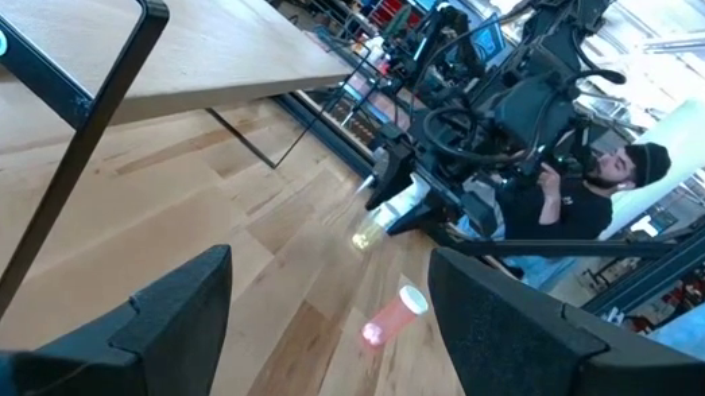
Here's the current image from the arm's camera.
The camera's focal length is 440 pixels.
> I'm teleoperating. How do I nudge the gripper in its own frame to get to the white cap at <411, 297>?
85 millimeters to the right, 156 millimeters down, 225 millimeters forward.
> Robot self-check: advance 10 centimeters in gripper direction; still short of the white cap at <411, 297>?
yep
